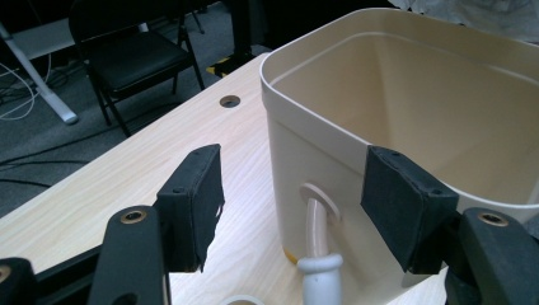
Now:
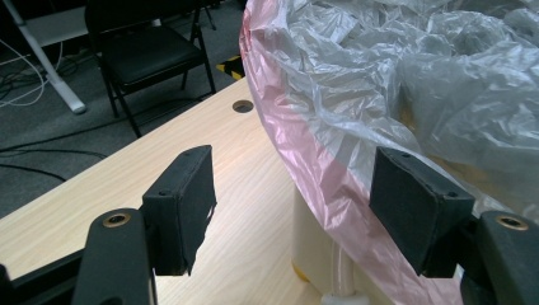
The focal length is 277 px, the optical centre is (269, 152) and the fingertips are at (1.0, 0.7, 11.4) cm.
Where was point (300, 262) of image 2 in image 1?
[289, 244]
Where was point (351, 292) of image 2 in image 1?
[326, 253]
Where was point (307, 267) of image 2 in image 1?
[293, 247]
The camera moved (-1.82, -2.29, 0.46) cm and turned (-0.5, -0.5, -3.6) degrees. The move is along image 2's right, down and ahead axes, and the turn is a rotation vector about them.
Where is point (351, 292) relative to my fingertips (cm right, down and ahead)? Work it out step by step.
Same point in image 1: (326, 253)
Lens distortion: small
Without the rotation = (326, 253) rotated by (0.5, 0.5, 3.6) degrees = (322, 254)
Parallax in y = 254 - 292 = -38 px
Pixels from centre = 254 - 152 = 102 px
Depth = (focal length * move down - pixels from centre * move ahead) / parallax = (277 * (-2.29) - 102 * 0.46) / (-38) = (-634.33 - 46.92) / (-38) = -681.25 / (-38) = 17.9 cm
Right of the camera: about 5.4 cm
Down from the camera: about 9.2 cm
Offset = (right, down, depth) - fingertips = (5.4, 9.2, 17.9) - (1.0, 0.7, 11.4) = (4.4, 8.5, 6.5) cm
Is that point where the fingertips would close? no
